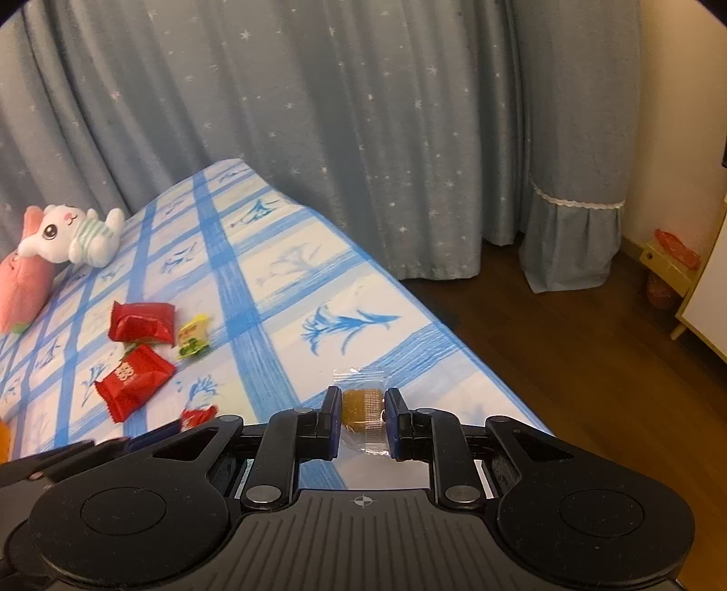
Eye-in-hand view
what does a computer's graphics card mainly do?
renders images for the display
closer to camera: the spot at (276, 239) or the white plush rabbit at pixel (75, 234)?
spot at (276, 239)
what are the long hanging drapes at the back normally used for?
blocking light or giving privacy
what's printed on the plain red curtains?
the curtains are grey-blue, with small stars
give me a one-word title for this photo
sweets
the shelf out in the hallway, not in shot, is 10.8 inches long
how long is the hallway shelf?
10.8 inches
